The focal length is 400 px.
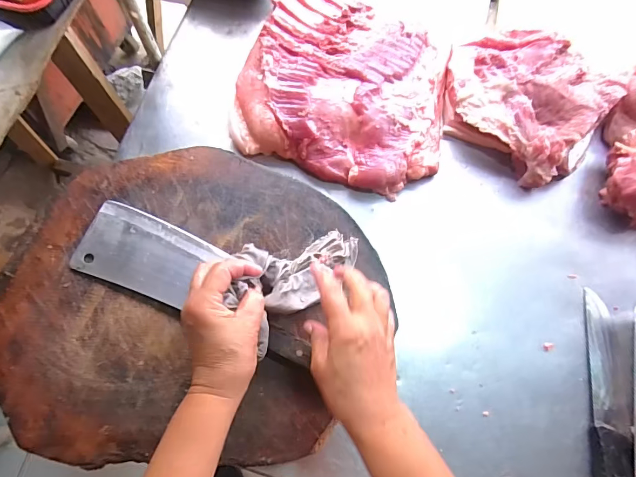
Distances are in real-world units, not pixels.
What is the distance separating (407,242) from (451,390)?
219 millimetres

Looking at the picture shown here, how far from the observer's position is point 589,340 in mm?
580

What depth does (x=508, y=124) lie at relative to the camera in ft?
2.05

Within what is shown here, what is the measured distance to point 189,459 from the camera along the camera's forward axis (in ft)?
0.99

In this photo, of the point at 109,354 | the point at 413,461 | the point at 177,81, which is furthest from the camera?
the point at 177,81

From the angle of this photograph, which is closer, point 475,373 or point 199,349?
point 199,349

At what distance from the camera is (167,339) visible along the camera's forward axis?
0.45 m

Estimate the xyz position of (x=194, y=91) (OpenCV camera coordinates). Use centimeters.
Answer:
(-20.9, -24.7, 67.1)

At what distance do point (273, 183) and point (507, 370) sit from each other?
411 mm

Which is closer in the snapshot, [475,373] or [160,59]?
[475,373]

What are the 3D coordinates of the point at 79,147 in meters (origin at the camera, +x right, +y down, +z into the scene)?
(-0.858, -0.326, 1.407)

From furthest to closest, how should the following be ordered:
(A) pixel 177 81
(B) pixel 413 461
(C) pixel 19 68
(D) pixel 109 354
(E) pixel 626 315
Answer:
(A) pixel 177 81
(E) pixel 626 315
(C) pixel 19 68
(D) pixel 109 354
(B) pixel 413 461

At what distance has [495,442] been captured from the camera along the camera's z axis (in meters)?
0.53

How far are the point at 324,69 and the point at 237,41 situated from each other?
0.19 metres

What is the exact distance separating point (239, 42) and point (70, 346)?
55.7 cm

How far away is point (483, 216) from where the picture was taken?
638 millimetres

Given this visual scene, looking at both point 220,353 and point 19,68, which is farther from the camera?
point 19,68

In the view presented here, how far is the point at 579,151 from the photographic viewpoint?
2.118 feet

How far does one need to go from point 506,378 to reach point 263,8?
71.9cm

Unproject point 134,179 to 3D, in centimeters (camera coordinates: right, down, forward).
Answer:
(-23.8, -7.6, 50.7)

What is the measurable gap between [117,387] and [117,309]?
0.283ft

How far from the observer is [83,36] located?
130.9cm

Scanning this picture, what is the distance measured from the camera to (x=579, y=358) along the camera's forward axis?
570 millimetres
